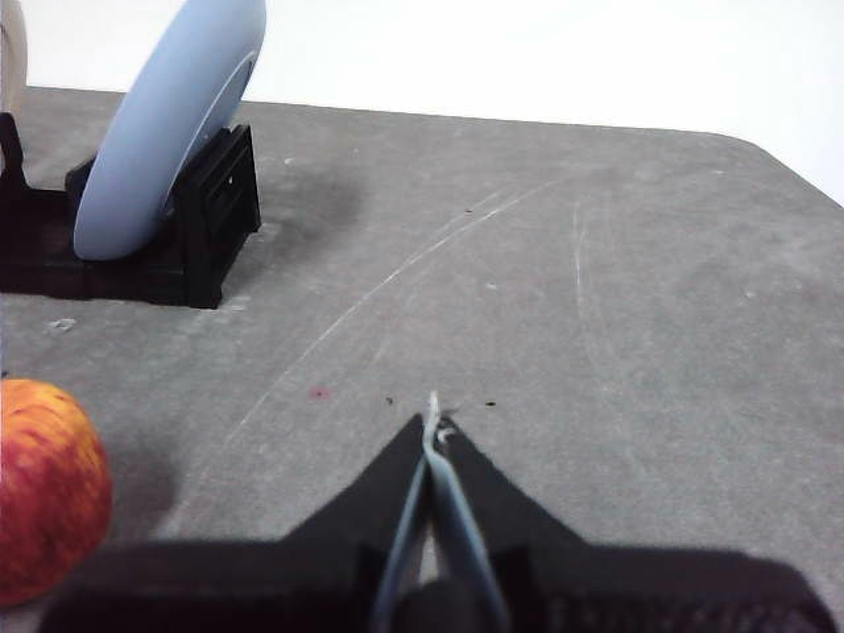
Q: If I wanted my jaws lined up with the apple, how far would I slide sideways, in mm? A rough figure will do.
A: 120 left
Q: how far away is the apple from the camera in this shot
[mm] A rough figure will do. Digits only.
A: 191
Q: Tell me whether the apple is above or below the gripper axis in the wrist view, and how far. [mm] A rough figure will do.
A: 41 down
